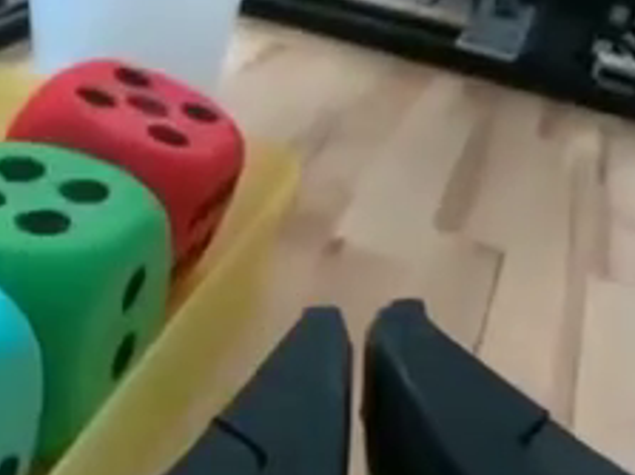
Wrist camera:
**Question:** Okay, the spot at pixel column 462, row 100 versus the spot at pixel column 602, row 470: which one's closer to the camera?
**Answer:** spot at pixel column 602, row 470

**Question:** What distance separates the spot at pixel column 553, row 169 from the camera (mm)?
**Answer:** 625

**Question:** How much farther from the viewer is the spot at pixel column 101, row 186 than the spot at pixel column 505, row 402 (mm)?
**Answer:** 235

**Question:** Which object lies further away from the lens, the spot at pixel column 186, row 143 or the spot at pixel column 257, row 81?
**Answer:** spot at pixel column 257, row 81

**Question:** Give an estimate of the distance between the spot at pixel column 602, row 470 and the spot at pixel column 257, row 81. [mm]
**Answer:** 615

